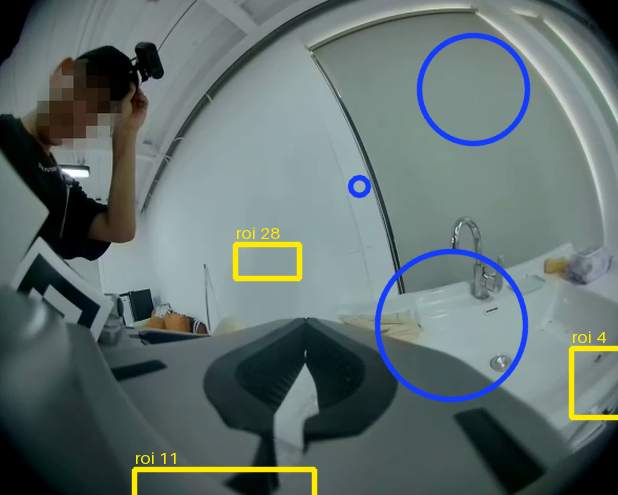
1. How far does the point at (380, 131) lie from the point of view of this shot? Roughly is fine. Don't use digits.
sixty-four centimetres
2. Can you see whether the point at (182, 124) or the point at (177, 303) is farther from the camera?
the point at (177, 303)
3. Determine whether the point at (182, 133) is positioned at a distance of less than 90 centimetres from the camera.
no
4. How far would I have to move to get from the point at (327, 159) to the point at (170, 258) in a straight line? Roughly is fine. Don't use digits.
two hundred nine centimetres
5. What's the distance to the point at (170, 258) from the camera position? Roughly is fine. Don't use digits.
one hundred fifty-nine centimetres
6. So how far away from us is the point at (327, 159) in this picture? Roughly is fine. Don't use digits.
sixty centimetres
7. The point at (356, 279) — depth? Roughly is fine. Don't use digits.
fifty-eight centimetres
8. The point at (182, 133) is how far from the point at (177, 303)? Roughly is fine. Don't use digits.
two hundred fourteen centimetres
